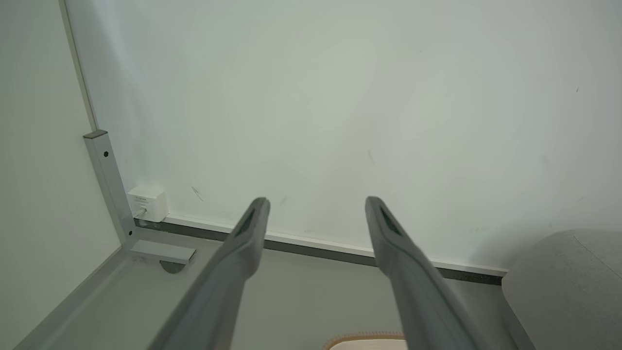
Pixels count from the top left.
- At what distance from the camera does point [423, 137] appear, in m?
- Along the camera's viewing axis, point [423, 137] is 0.56 m out.
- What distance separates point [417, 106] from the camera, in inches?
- Measured from the camera, point [417, 106] is 21 in away.
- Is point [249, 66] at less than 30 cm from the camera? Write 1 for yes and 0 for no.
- 0
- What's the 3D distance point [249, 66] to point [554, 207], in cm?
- Measured in 3D, the distance from point [249, 66] to point [554, 207] is 87 cm.
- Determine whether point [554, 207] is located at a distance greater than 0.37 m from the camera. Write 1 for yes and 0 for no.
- 1
